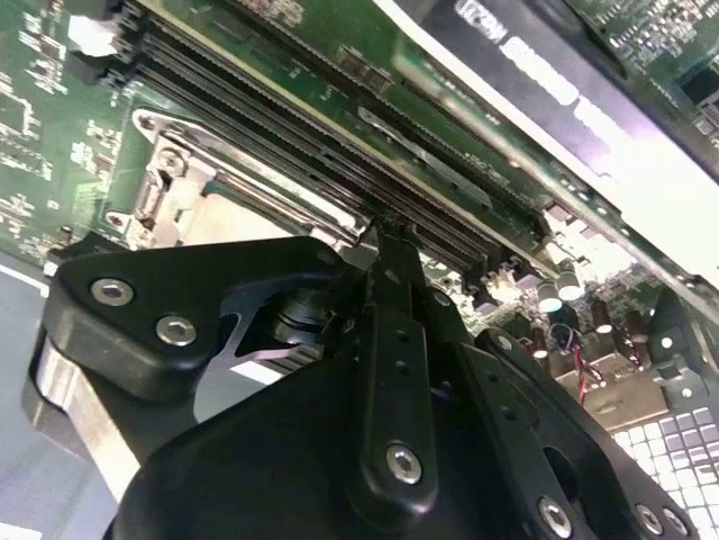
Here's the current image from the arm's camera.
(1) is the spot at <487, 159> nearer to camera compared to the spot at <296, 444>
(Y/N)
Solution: N.
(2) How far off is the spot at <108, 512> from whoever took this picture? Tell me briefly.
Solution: Measured from the camera, the spot at <108, 512> is 185 mm away.
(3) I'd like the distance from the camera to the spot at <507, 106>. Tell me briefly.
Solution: The camera is separated from the spot at <507, 106> by 58 mm.
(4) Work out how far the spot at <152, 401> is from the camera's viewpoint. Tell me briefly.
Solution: Along the camera's viewing axis, the spot at <152, 401> is 69 mm out.
